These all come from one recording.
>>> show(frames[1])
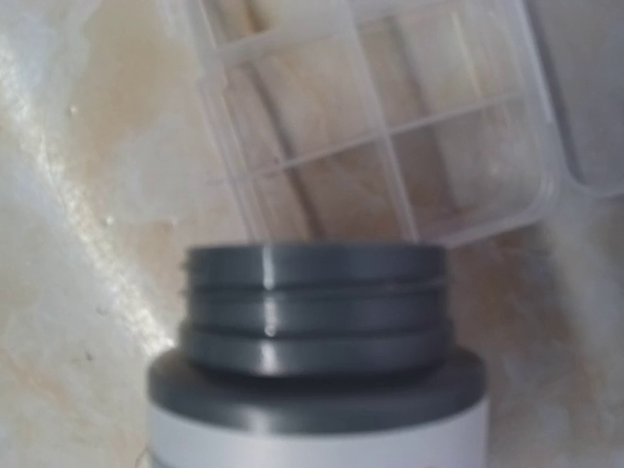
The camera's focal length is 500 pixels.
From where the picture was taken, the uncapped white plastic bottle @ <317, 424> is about 58 millimeters away.
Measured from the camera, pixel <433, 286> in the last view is 73 millimeters away.
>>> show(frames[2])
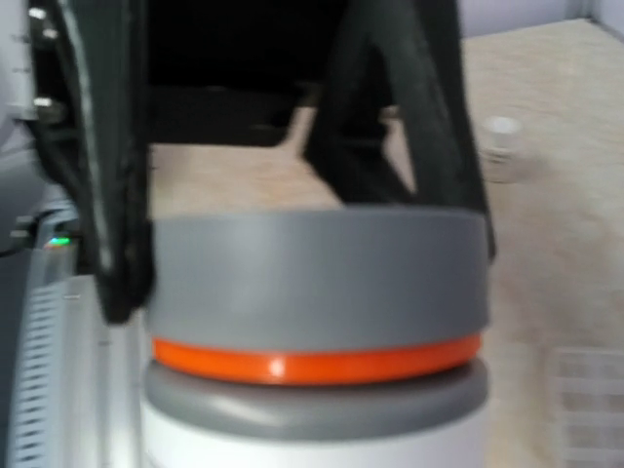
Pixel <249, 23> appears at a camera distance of 123 millimeters.
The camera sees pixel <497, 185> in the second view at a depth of 475 millimeters.
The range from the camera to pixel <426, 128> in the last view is 99 millimeters.
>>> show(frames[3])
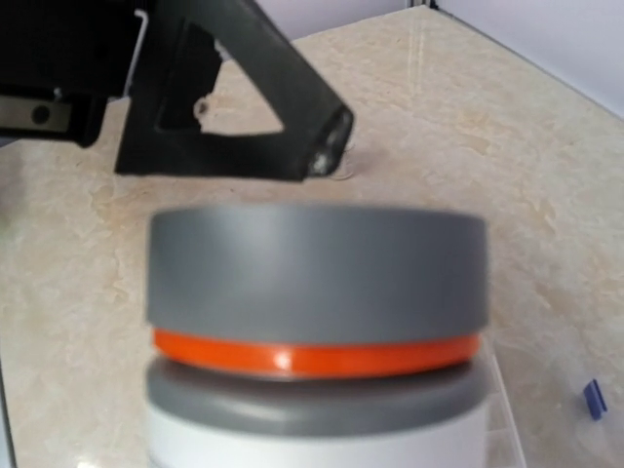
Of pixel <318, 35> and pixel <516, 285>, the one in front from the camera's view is pixel <516, 285>.
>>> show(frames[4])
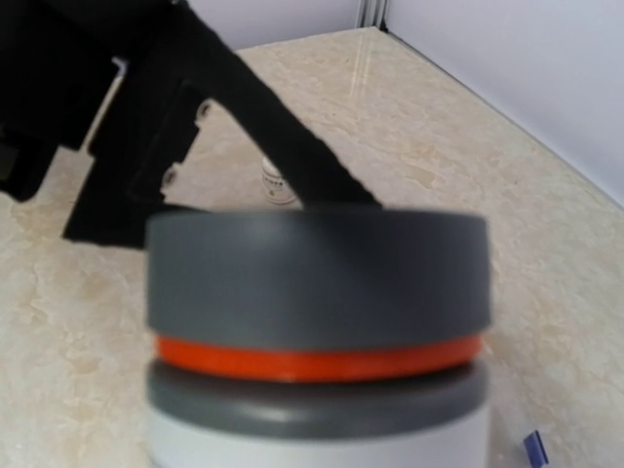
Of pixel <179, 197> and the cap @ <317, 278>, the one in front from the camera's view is the cap @ <317, 278>.
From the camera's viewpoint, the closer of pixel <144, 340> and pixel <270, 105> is pixel <270, 105>.
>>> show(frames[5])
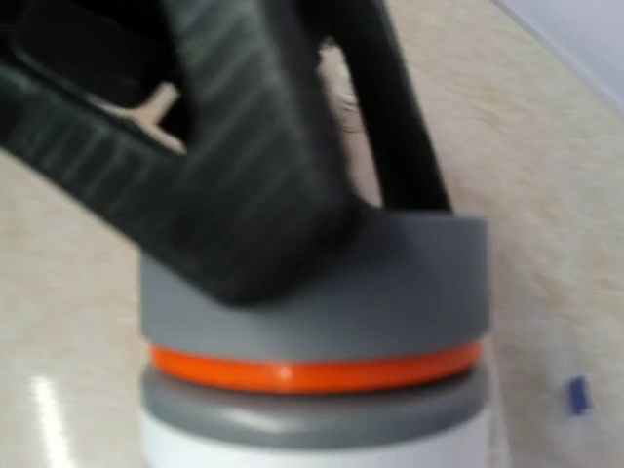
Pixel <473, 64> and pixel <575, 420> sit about 417 millimeters from each other.
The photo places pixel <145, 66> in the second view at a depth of 72 millimeters.
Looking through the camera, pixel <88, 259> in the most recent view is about 367 millimeters away.
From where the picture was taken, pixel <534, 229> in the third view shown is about 432 millimeters away.
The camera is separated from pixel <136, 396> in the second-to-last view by 327 millimeters.
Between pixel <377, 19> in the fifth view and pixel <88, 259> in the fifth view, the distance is 330 millimeters.
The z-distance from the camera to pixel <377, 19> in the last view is 101 millimeters.
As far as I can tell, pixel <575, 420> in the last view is 316 millimeters from the camera.
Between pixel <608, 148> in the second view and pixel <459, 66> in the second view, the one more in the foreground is pixel <459, 66> in the second view.
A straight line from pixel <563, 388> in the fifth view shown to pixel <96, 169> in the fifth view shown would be 370 millimeters long.
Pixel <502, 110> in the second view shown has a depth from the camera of 558 millimeters.
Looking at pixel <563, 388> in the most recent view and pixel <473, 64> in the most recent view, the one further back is pixel <473, 64> in the most recent view.
